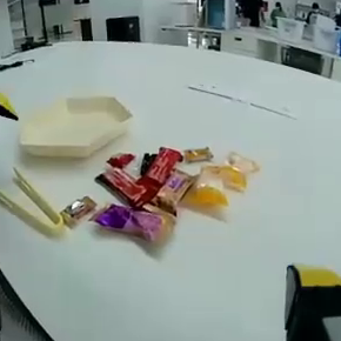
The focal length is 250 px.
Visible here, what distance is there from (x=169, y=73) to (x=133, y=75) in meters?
0.119

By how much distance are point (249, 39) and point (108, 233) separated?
247.2cm

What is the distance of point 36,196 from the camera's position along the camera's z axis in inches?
11.32

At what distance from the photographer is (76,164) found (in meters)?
0.359

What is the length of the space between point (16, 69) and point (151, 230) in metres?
1.165

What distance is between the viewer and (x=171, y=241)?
0.252m

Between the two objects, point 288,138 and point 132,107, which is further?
point 132,107

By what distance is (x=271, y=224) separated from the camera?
269mm

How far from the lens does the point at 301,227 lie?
0.863 ft

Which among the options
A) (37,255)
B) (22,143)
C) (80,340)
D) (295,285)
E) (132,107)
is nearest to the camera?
(295,285)

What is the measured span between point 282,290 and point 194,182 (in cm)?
16.4

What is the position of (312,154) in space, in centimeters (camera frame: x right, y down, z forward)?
(25.5, -2.6, 39.1)

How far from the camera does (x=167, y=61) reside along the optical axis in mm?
910

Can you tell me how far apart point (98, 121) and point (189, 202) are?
0.888ft

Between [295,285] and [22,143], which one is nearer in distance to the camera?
[295,285]

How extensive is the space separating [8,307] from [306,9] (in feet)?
23.457

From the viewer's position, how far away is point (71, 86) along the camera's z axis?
67.4cm

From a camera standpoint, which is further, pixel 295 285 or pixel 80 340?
pixel 80 340

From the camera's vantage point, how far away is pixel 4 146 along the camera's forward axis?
0.397 meters

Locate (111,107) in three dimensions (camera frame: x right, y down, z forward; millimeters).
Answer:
(-121, -130, 488)

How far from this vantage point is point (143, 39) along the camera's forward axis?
2.805m

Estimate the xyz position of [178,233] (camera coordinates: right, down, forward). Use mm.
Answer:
(9, 67, 260)

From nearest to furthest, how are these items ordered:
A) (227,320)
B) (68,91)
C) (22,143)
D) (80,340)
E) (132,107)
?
(80,340) → (227,320) → (22,143) → (132,107) → (68,91)
